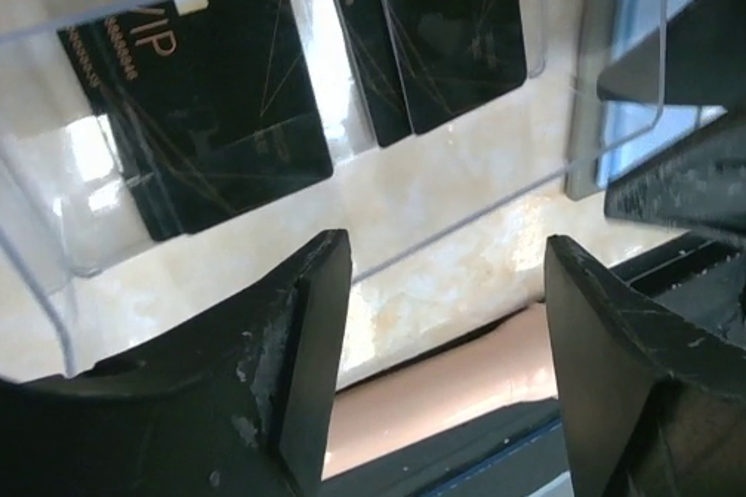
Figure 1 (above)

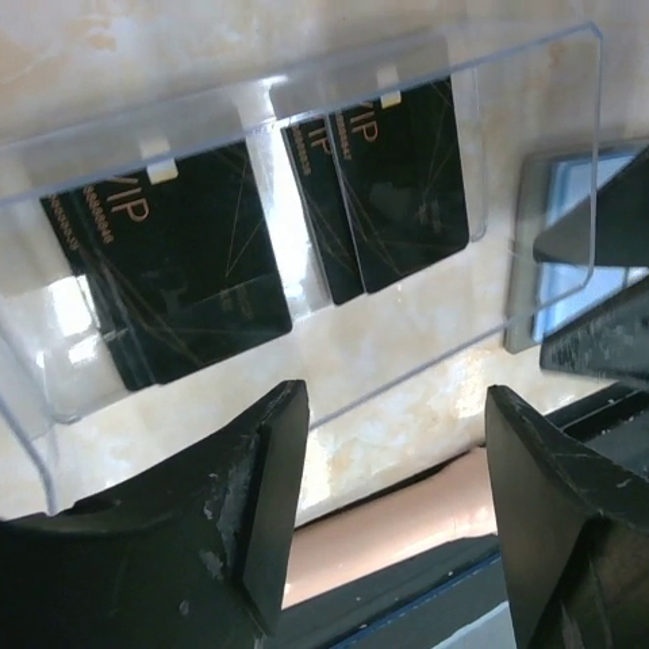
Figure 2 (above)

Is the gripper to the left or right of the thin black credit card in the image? Right
